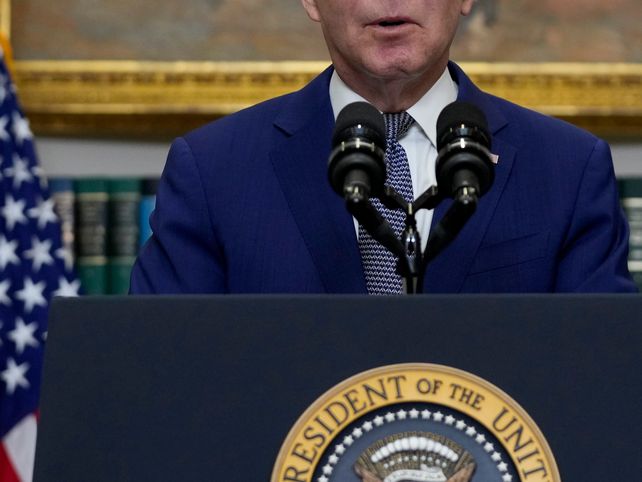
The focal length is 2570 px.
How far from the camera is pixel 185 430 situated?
249 centimetres

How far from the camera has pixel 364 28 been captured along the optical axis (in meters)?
3.74

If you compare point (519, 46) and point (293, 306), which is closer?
point (293, 306)

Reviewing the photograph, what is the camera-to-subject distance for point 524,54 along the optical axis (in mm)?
8384

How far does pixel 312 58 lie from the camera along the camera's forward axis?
8.36 metres

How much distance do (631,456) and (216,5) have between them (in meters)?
6.03

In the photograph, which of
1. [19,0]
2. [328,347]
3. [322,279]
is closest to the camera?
[328,347]

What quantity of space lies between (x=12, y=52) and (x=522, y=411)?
19.7ft

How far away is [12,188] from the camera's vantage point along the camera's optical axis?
7806 mm

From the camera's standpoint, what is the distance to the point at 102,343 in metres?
2.56

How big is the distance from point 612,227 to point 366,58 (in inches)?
17.1

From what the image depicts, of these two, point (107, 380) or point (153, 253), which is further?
point (153, 253)

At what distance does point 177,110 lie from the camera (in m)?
8.19

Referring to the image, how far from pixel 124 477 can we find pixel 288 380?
0.18 m

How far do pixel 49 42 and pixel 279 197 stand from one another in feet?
15.6

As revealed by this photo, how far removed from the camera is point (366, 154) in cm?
279

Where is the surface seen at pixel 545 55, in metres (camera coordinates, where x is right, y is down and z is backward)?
(0.73, -0.61, -8.38)

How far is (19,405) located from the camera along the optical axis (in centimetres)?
751

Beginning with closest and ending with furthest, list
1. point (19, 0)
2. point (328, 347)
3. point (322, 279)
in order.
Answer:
point (328, 347), point (322, 279), point (19, 0)

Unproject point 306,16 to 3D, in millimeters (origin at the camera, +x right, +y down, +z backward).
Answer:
(-49, -753, -8630)

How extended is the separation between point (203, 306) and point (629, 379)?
0.43m

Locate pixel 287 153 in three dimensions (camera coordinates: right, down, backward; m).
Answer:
(-0.05, -0.13, -3.75)

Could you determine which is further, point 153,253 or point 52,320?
point 153,253
